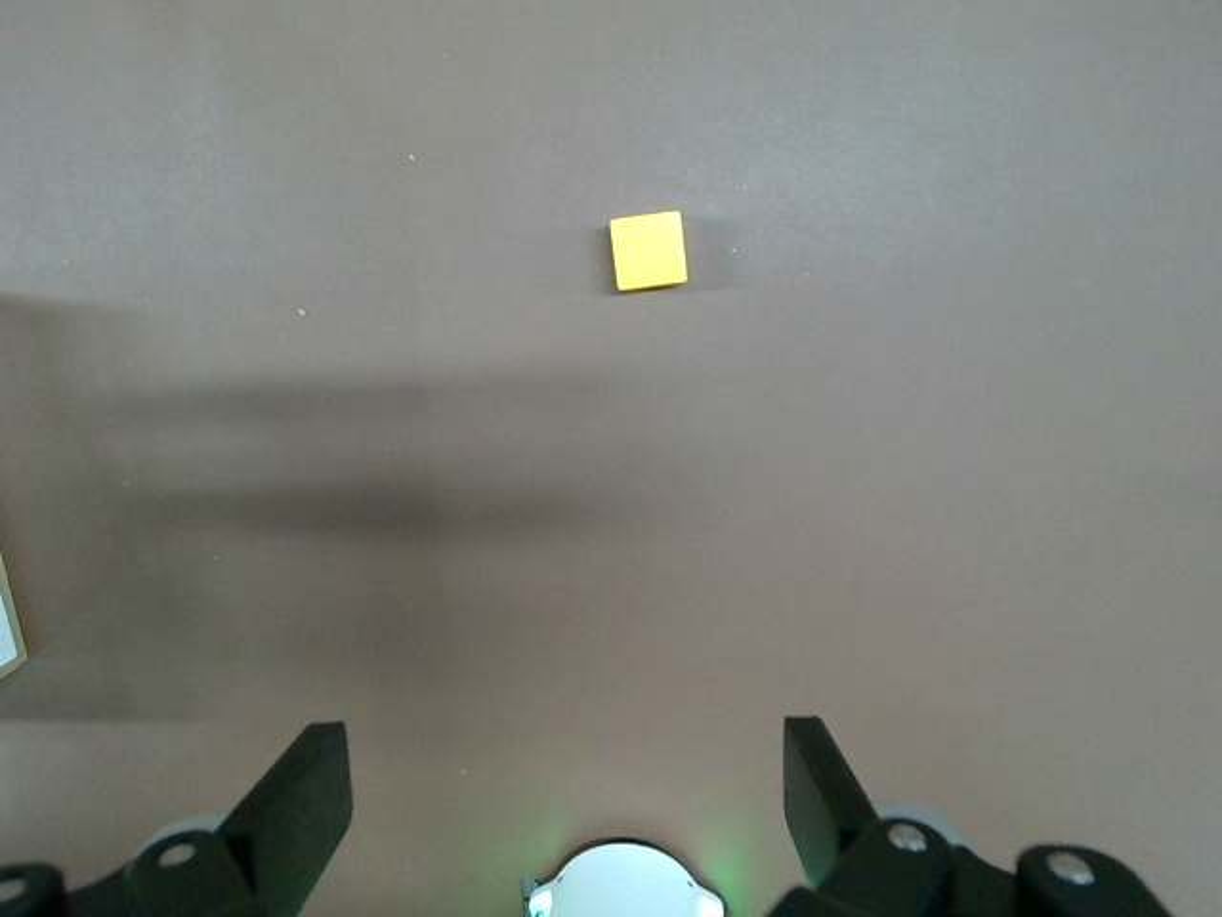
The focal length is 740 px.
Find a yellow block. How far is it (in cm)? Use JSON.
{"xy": [648, 251], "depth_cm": 52.5}
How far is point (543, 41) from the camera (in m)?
0.530
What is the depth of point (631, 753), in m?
0.685
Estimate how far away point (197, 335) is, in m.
0.605
